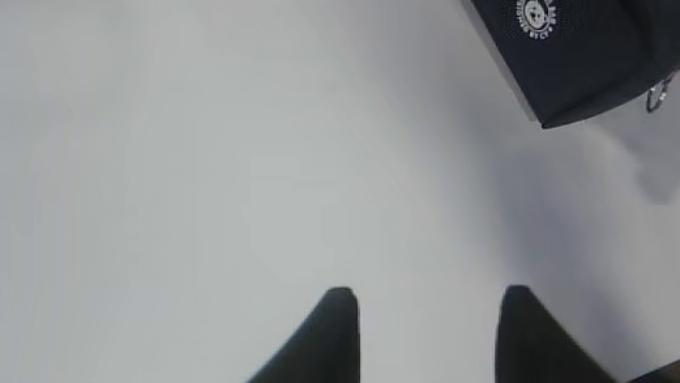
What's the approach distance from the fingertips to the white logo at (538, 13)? around 32.9 cm
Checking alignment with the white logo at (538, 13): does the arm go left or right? right
